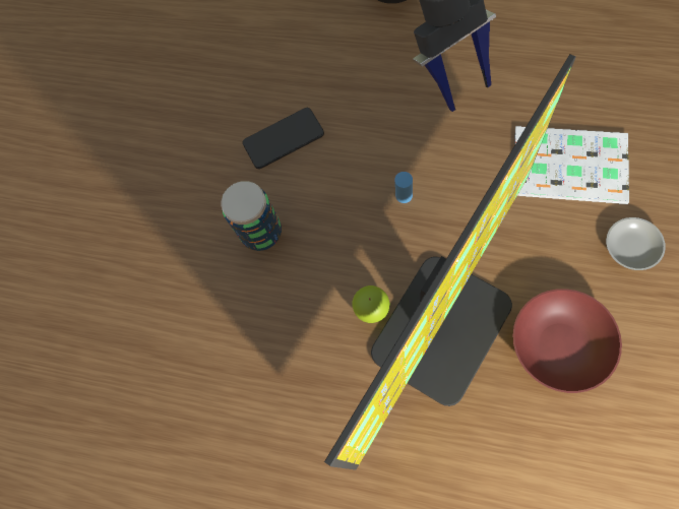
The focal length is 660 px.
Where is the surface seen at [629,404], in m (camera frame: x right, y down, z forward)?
(0.464, 0.241, 1.058)

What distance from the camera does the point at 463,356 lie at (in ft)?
3.602

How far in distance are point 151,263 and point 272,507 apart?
0.484 m

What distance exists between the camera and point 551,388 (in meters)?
1.034

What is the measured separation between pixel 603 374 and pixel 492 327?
0.606 feet

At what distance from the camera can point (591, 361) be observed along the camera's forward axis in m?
1.076

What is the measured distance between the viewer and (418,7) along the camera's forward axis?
134.1 centimetres

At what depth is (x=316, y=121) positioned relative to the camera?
127.0 centimetres

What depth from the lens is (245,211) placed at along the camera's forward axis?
3.525 feet

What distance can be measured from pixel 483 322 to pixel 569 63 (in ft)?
1.603

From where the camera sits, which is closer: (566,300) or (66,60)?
(566,300)

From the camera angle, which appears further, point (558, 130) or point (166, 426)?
point (558, 130)

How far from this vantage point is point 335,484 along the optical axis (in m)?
1.063

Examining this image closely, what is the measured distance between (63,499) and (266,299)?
471mm

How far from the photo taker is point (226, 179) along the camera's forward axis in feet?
4.129

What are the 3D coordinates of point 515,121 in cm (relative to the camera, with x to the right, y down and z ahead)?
(33.3, -25.2, 123.7)

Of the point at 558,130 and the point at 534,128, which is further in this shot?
the point at 558,130
